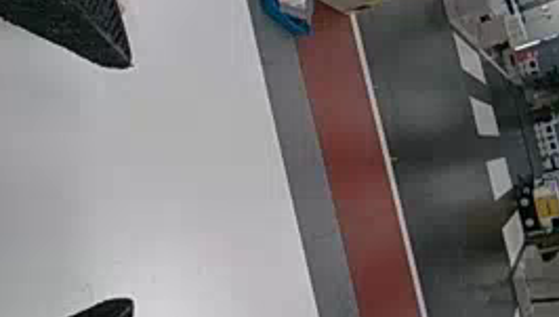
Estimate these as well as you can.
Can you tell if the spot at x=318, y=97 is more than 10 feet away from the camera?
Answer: No.
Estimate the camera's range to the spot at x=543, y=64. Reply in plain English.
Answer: That's 41.4 feet.
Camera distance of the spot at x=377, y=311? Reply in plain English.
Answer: Maybe 7.9 feet.
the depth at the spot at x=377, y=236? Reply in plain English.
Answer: Looks like 8.6 feet.
